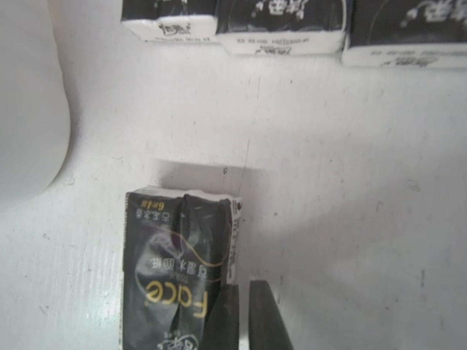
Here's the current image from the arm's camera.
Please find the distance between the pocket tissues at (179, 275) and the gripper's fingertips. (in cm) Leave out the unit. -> 2.2
